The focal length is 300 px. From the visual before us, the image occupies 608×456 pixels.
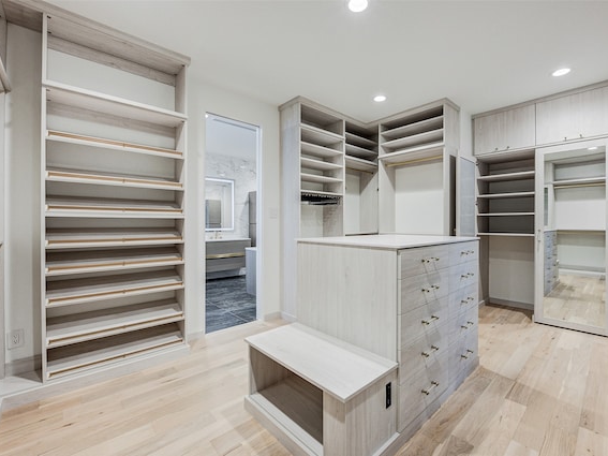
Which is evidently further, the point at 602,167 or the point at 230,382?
the point at 602,167

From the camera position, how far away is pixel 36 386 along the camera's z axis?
209 cm

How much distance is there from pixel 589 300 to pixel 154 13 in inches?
187

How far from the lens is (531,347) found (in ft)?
8.88

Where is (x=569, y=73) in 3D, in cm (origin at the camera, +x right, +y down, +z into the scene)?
(256, -149, 273)

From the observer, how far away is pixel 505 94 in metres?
3.23

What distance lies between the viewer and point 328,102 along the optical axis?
358cm

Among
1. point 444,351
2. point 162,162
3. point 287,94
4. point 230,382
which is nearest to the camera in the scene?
point 444,351

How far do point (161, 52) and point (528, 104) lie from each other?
12.9ft

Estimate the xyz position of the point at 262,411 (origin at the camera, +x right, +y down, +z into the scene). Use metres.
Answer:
(-0.24, 1.08, 1.76)

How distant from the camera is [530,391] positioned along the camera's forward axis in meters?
2.01

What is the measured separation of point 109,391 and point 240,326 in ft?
4.57

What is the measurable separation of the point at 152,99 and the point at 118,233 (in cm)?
123

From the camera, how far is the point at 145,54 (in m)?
2.55

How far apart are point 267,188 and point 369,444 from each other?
2.77 meters

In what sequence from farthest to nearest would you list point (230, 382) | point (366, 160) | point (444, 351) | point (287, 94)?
point (366, 160) > point (287, 94) > point (230, 382) > point (444, 351)

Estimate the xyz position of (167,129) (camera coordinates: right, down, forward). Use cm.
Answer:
(-127, -92, 287)

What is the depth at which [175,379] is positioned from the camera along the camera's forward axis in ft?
7.59

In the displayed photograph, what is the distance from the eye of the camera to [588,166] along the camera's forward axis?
2.98 m

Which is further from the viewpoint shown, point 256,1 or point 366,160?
point 366,160

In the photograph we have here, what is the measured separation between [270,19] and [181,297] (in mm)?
2349

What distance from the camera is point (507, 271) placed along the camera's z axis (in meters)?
4.00
